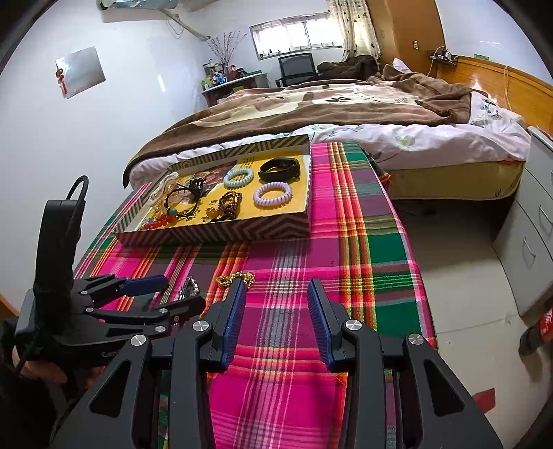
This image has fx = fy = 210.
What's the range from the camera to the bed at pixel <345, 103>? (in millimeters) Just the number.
852
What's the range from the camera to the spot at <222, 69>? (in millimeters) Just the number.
2173
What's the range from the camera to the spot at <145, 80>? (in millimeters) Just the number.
1311
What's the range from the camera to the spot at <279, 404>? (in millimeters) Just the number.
114
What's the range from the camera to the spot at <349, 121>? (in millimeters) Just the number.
637
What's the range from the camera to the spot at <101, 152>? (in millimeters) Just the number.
1068
